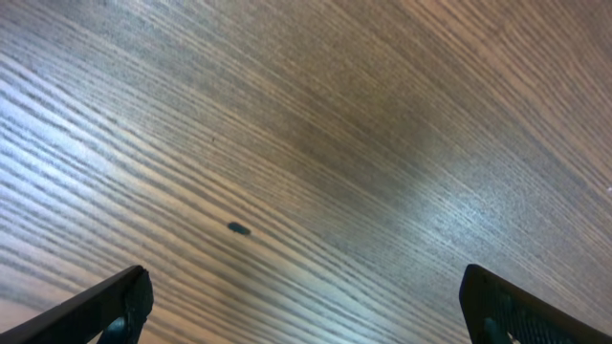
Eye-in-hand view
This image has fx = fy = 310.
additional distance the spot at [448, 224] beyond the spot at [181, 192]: 3 cm
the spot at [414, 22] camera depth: 15 cm
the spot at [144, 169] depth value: 15 cm
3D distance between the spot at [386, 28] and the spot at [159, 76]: 11 cm
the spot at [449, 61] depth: 15 cm
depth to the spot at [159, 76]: 14 cm
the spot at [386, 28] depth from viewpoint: 14 cm
